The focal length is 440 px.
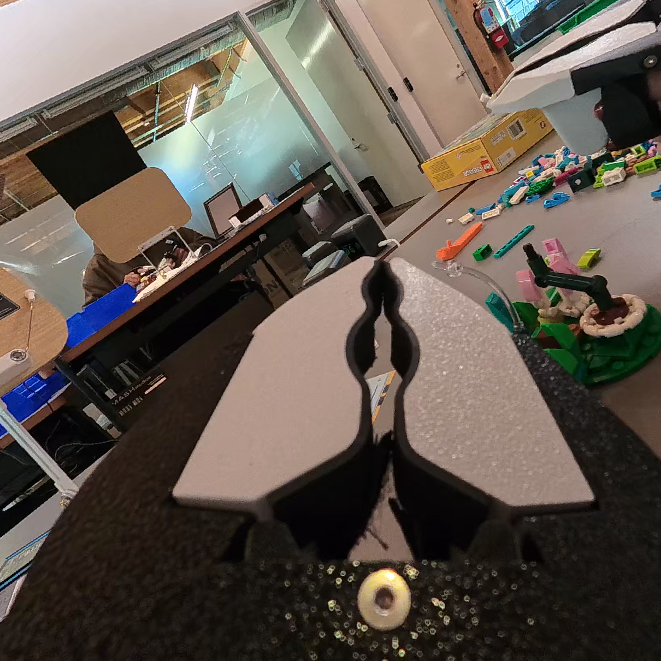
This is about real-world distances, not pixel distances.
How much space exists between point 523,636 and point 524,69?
0.296m

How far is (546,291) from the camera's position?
23.1cm

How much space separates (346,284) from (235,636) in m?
0.076

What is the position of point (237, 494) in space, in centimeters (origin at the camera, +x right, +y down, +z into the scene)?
(-1.3, 2.3, 6.8)

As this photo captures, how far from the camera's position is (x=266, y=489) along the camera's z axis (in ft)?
0.225

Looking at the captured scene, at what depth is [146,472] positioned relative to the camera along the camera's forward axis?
73 mm

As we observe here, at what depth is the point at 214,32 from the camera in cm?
384.9

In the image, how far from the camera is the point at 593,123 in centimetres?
23.4

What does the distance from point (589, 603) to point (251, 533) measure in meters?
0.042

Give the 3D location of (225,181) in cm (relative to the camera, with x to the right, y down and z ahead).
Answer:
(-91.7, -136.9, 399.0)

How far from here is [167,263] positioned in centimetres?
188.5

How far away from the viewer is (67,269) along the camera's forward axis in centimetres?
365.7

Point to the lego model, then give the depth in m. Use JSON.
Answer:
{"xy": [593, 329], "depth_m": 0.190}

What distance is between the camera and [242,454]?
0.241 feet

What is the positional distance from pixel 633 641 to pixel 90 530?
2.65 inches
